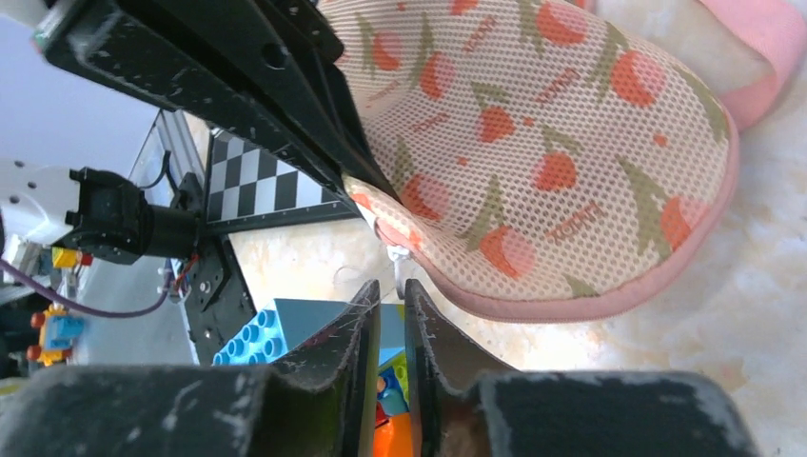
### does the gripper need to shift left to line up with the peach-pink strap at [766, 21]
nope

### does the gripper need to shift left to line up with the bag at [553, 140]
nope

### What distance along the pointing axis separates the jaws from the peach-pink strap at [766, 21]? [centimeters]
About 11.5cm along the axis.

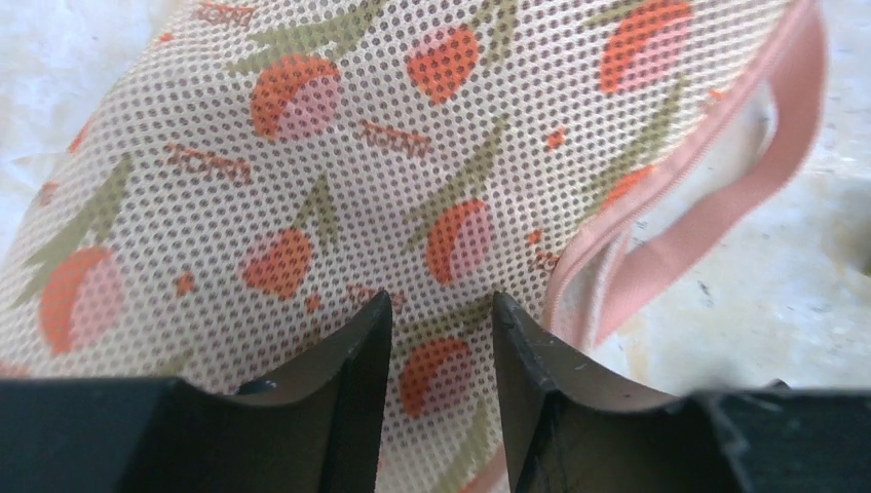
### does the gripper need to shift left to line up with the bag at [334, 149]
yep

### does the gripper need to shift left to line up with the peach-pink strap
nope

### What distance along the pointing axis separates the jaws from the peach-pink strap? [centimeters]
About 2.8cm along the axis.

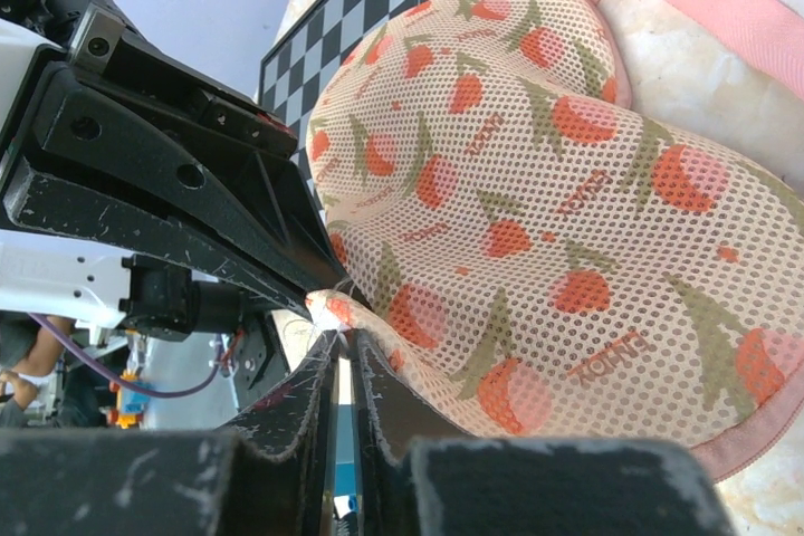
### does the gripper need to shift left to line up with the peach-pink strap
nope

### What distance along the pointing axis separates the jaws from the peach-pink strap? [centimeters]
About 12.0cm along the axis.

